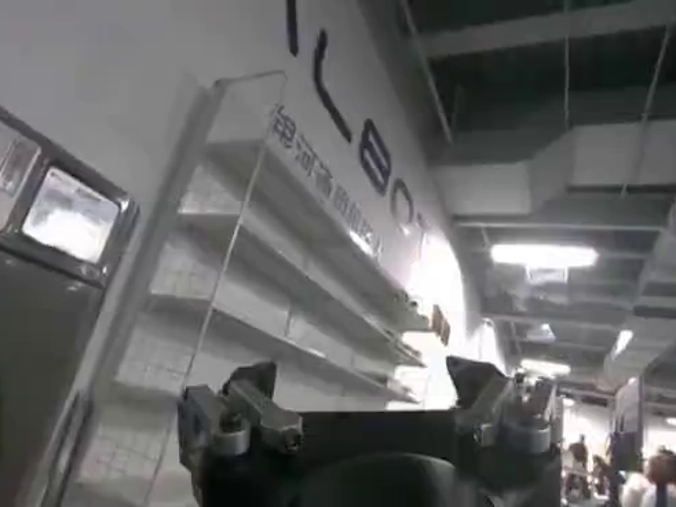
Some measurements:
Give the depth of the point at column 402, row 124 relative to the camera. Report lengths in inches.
164.5 in
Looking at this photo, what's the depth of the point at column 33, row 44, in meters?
1.336 m
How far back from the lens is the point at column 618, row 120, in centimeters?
442.3 cm
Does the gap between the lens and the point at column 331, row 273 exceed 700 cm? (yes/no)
no
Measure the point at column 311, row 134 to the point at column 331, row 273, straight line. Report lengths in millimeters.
884 mm
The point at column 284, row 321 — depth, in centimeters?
253.9 cm
